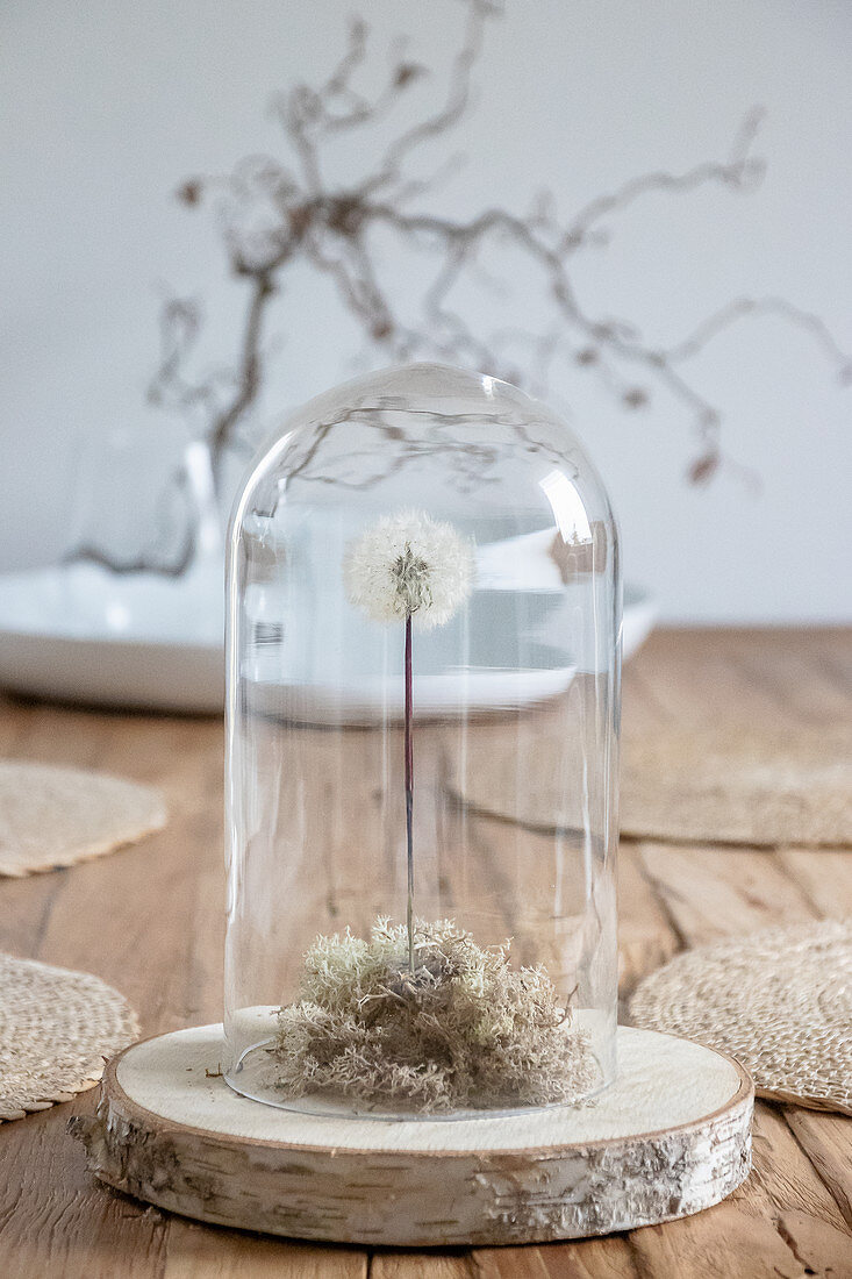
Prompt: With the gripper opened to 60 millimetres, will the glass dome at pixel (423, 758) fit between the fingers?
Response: no

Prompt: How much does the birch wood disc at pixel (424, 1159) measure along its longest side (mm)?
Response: 190 millimetres

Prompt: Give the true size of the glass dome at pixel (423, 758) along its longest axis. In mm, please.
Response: 238 millimetres

